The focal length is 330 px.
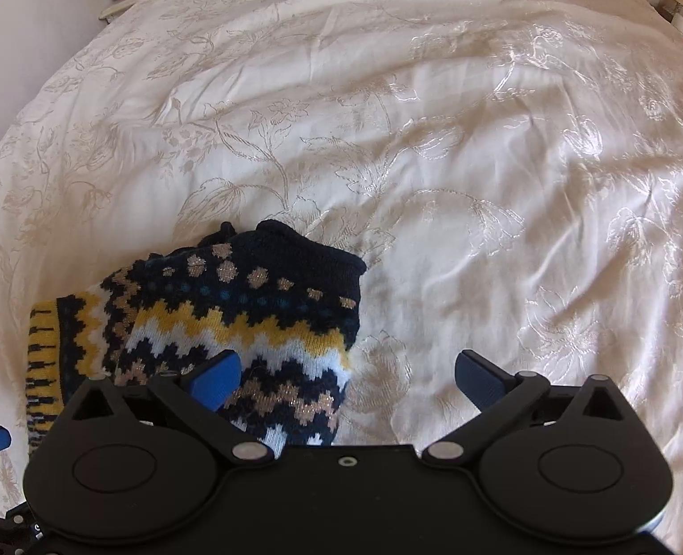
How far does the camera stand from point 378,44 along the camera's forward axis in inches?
11.13

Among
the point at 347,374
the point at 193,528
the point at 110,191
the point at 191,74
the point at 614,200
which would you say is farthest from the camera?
the point at 191,74

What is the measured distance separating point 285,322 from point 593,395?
5.30 inches

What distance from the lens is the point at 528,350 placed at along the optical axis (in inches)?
6.67

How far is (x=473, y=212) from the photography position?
20.4 cm

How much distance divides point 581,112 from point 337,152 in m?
0.238

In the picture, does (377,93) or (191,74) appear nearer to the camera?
(377,93)

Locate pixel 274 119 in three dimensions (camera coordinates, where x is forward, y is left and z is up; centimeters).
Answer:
(23.6, 5.3, 12.3)

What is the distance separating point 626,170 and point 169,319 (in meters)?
0.361

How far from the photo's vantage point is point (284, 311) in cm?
16.4

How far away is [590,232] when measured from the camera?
0.186 meters

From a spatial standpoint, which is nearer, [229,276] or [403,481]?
[403,481]

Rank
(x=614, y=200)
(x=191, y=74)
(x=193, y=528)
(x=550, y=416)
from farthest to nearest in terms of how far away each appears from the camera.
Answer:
(x=191, y=74), (x=614, y=200), (x=550, y=416), (x=193, y=528)

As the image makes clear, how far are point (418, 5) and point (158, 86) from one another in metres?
0.351

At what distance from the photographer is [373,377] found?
0.579 feet

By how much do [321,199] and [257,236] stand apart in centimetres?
5.5

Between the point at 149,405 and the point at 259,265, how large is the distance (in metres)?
0.107

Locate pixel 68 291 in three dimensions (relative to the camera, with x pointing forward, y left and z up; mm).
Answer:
(203, 223, -12)

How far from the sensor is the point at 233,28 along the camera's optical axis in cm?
33.1

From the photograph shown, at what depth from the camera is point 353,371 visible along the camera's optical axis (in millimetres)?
179

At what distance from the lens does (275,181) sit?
0.221 m

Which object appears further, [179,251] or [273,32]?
[273,32]

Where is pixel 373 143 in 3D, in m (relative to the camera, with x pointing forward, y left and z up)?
(0.227, -0.023, 0.097)
